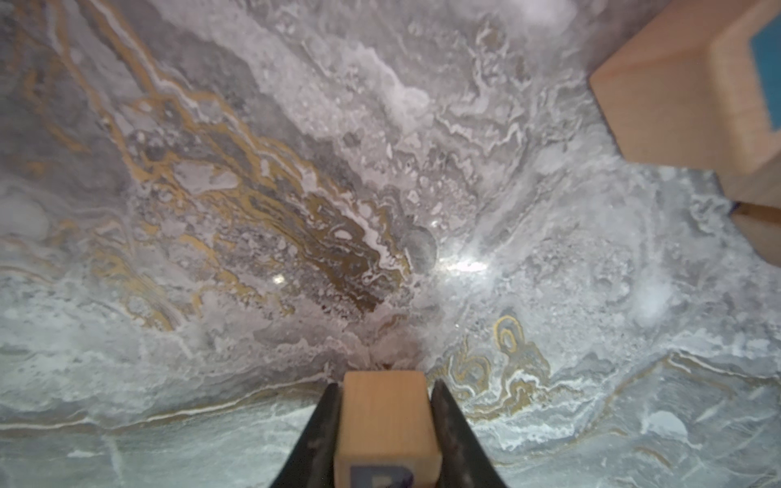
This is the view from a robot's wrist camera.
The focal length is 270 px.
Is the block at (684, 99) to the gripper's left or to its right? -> right
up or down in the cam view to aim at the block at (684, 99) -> up
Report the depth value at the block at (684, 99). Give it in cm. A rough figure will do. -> 6 cm
